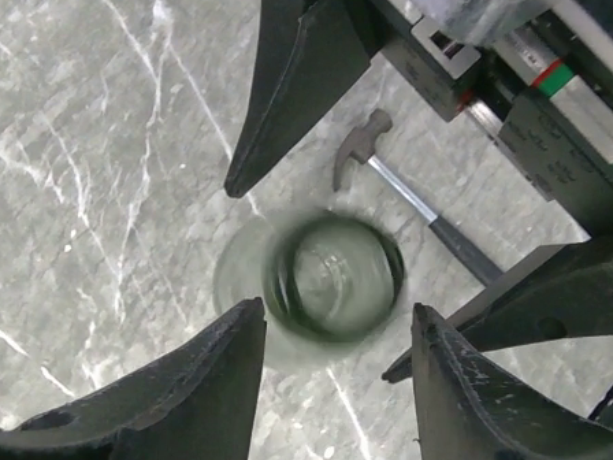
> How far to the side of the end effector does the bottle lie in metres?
Left 0.022 meters
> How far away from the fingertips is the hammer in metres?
0.284 meters
